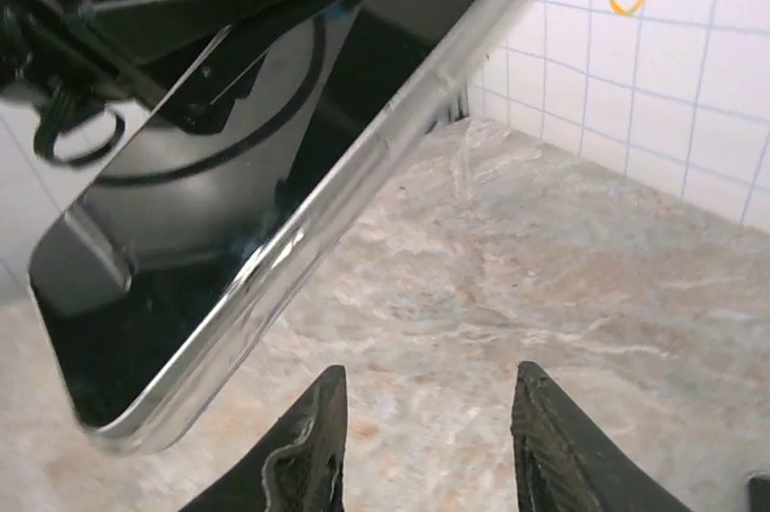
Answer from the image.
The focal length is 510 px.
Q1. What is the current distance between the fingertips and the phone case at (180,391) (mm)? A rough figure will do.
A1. around 48 millimeters

